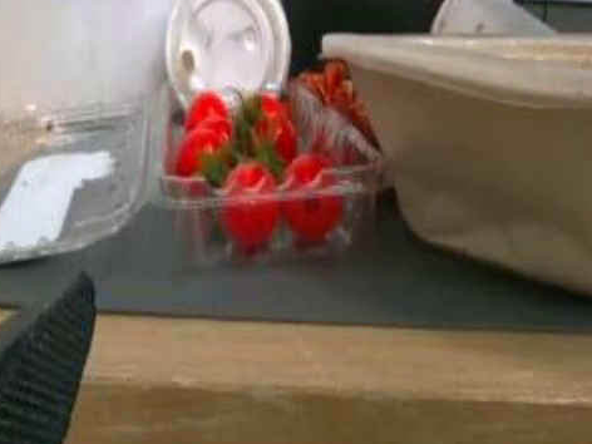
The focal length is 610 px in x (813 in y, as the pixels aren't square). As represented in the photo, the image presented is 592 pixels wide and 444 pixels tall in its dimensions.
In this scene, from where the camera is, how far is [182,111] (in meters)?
0.446

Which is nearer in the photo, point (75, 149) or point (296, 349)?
point (296, 349)

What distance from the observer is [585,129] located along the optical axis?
192 mm

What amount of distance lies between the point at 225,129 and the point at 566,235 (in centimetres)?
18.2

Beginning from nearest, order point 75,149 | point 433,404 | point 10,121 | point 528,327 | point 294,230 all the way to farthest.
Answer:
point 433,404 → point 528,327 → point 294,230 → point 75,149 → point 10,121

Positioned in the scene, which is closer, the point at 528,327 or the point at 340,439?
the point at 340,439

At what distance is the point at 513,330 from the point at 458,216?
0.050 m

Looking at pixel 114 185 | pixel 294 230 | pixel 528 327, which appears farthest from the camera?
pixel 114 185

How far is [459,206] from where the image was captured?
0.252 m

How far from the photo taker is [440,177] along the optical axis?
249 millimetres

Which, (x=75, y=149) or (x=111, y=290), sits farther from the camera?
(x=75, y=149)

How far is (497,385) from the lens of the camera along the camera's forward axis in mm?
186

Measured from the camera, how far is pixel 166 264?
24.6 cm

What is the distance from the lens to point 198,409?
0.183 meters

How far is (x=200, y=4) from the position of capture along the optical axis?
16.91 inches

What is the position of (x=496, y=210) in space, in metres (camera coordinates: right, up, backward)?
(0.079, 0.003, -0.238)

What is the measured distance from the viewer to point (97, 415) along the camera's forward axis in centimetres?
18.4

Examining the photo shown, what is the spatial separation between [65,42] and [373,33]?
38.0 centimetres

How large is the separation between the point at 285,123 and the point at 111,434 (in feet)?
0.583

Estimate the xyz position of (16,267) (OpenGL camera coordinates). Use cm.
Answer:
(-10.6, -1.3, -23.6)

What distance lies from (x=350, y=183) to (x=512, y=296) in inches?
2.77

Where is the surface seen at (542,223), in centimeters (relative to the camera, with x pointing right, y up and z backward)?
(9.3, -0.1, -22.7)

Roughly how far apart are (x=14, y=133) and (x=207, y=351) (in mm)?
297
